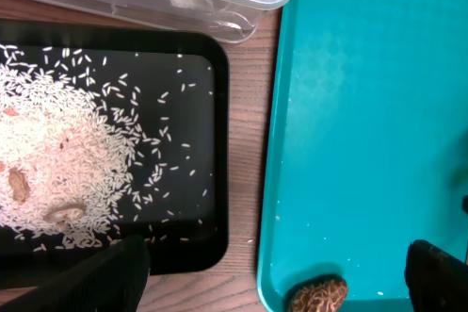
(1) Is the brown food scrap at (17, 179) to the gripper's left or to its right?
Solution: Left
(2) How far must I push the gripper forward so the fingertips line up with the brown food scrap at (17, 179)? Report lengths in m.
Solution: ~0.128 m
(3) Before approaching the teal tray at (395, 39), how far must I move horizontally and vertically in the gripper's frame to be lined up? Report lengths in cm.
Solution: 11.6 cm right and 3.2 cm up
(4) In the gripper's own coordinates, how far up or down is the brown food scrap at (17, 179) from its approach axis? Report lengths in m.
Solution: 0.057 m down
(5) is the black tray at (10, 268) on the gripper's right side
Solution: No
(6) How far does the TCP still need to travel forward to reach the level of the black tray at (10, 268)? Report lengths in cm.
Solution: ~10.1 cm
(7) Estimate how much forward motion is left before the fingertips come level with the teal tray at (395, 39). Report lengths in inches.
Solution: ~9.7 in
